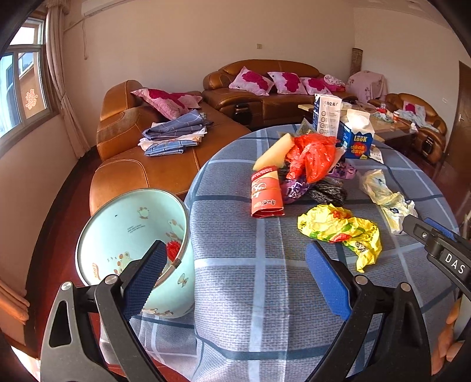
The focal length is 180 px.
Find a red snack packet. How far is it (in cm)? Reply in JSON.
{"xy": [265, 194], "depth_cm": 24.7}
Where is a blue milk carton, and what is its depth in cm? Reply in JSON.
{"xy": [358, 132], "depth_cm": 31.3}
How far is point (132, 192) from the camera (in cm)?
31.7
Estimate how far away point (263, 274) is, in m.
0.173
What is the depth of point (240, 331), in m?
0.132
